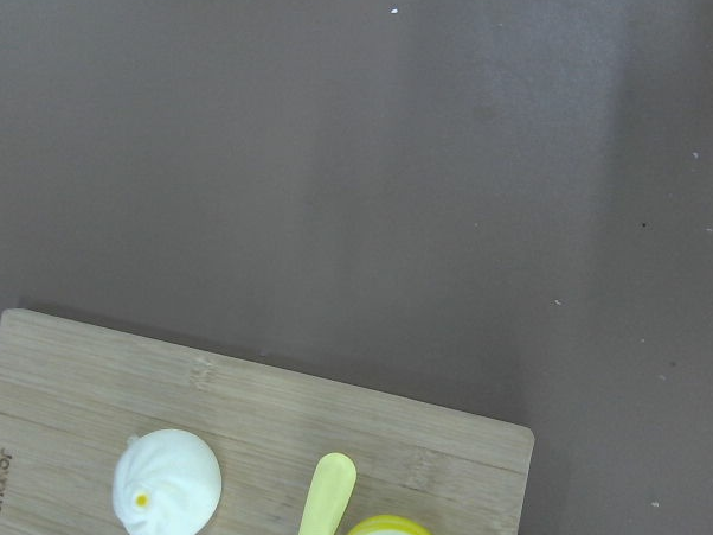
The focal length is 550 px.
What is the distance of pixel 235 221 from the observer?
33.9 cm

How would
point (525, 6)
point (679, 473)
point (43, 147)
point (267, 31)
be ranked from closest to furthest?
point (679, 473) < point (525, 6) < point (267, 31) < point (43, 147)

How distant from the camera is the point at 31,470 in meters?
0.338

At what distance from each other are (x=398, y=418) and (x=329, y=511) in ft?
0.199

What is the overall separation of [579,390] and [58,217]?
0.341 meters

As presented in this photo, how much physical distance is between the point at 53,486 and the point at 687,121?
418mm

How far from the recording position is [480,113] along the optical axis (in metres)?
0.310

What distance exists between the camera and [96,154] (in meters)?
0.363

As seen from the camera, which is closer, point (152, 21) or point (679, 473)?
point (679, 473)

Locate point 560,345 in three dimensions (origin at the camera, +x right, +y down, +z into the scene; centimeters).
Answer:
(11.0, 4.2, 29.5)

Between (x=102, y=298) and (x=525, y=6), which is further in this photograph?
(x=102, y=298)

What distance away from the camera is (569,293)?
0.968 feet

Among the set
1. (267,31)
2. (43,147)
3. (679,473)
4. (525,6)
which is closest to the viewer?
(679,473)

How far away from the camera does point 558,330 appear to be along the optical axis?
295mm

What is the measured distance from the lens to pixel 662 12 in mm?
292

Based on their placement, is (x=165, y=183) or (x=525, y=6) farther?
(x=165, y=183)

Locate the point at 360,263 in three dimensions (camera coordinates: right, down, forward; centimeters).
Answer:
(0.2, -0.2, 32.1)

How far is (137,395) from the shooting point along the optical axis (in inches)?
12.88

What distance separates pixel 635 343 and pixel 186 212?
27.1 centimetres

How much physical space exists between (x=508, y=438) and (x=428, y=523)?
2.44 inches

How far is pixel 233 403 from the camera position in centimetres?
31.4

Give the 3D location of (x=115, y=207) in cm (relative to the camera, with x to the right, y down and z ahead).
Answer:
(-15.7, -3.9, 35.8)

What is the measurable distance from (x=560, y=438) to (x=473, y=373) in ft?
0.186
